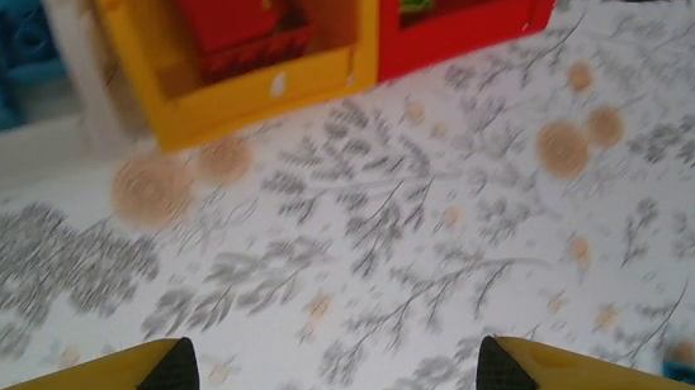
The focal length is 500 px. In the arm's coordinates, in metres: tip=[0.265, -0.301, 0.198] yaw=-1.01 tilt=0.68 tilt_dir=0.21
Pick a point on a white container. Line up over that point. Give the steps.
White container: pixel (57, 15)
Going straight down, the gripper lands at: (246, 303)
Gap right in the picture ≈ -0.082 m
Gap up in the picture ≈ 0.116 m
Picture right, in the arm's axes = (cos(yaw), sin(yaw)) = (cos(-1.01), sin(-1.01)) = (0.532, -0.847)
Picture up, in the arm's axes = (-sin(yaw), cos(yaw)) = (0.847, 0.532)
Move = gap right × picture right + gap up × picture up = -0.082 × (0.532, -0.847) + 0.116 × (0.847, 0.532) = (0.055, 0.131) m
Goal = tip + move = (0.265, -0.301) + (0.055, 0.131) = (0.320, -0.170) m
Length of the move = √(0.055² + 0.131²) = 0.142 m
Already lined up (within 0.02 m)? 0.142 ≥ 0.02, so no
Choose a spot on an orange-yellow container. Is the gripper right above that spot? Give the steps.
Orange-yellow container: pixel (247, 98)
Going straight down, the gripper lands at: (246, 303)
Gap right in the picture ≈ -0.004 m
Gap up in the picture ≈ 0.102 m
Picture right, in the arm's axes = (cos(yaw), sin(yaw)) = (cos(-1.01), sin(-1.01)) = (0.532, -0.847)
Picture up, in the arm's axes = (-sin(yaw), cos(yaw)) = (0.847, 0.532)
Move = gap right × picture right + gap up × picture up = -0.004 × (0.532, -0.847) + 0.102 × (0.847, 0.532) = (0.084, 0.058) m
Goal = tip + move = (0.265, -0.301) + (0.084, 0.058) = (0.349, -0.243) m
Length of the move = √(0.084² + 0.058²) = 0.102 m
Lined up (within 0.02 m)? 0.102 ≥ 0.02, so no
